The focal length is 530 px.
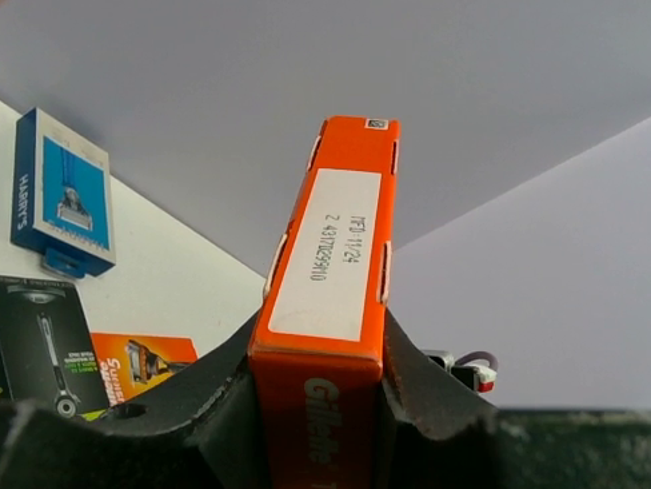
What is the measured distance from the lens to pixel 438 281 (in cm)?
104.6

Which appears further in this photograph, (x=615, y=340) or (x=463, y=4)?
(x=615, y=340)

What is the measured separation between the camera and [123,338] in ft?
1.970

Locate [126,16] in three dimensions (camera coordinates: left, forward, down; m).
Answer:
(0.228, 0.607, -0.260)

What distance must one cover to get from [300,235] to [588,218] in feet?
3.197

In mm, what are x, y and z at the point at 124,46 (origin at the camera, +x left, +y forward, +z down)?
(240, 635, -237)

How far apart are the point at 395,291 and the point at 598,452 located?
3.491 ft

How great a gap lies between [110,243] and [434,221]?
2.090 feet

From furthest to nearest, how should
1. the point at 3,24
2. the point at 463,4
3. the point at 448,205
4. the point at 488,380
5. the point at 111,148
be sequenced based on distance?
the point at 448,205
the point at 111,148
the point at 463,4
the point at 3,24
the point at 488,380

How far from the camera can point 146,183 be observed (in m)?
0.816

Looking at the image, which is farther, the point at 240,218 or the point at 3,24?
the point at 240,218

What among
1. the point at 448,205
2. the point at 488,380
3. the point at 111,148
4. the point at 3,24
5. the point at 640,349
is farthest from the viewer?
the point at 448,205

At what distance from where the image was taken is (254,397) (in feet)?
0.301

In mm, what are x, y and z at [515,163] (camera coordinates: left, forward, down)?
(-357, 971, -152)

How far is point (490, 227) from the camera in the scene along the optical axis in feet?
3.400

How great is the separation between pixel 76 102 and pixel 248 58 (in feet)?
0.746

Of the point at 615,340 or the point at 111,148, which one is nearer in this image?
the point at 111,148

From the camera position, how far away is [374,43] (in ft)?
2.306

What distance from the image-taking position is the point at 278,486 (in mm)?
113

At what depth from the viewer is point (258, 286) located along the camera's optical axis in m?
1.035

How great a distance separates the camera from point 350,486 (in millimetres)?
109

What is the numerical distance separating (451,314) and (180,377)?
0.955m

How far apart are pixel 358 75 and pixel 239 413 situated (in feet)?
2.337
